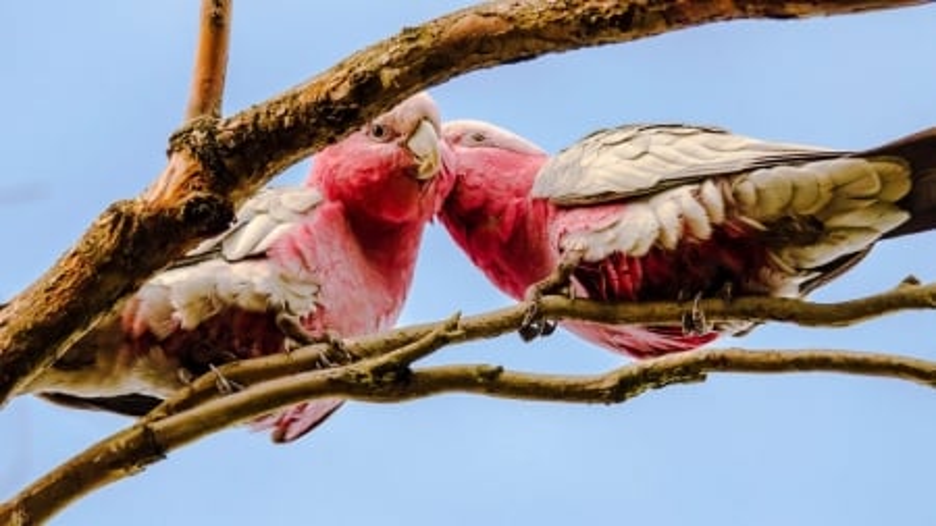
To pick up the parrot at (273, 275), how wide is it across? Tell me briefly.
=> Looks like 12 centimetres.
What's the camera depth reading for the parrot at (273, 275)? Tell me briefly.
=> Roughly 123 centimetres.
